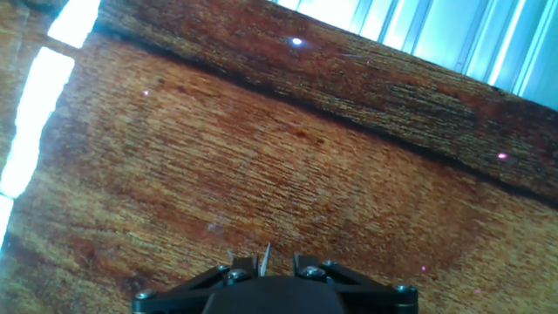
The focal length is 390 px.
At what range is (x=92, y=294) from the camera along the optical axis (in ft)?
0.911

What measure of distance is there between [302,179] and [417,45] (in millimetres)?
123

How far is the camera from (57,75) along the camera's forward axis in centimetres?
27.5

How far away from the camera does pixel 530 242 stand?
278 millimetres

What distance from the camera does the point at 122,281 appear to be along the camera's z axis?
27.7cm

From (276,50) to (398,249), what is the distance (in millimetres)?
164

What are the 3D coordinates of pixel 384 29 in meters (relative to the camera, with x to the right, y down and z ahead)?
(0.072, -0.087, 0.277)

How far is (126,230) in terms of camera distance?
27.6 cm

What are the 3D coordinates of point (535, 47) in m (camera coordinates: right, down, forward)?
(0.178, -0.074, 0.277)

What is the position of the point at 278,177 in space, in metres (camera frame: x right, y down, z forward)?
(-0.002, 0.017, 0.276)

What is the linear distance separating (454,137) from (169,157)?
20.0 cm

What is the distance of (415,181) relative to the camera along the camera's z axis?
0.908 feet

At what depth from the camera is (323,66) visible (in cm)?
27.5

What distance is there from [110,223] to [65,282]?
5.2 cm

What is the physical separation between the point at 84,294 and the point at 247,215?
127 mm

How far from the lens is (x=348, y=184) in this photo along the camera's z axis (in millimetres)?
277

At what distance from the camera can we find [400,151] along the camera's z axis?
0.908 ft

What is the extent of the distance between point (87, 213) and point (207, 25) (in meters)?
0.155
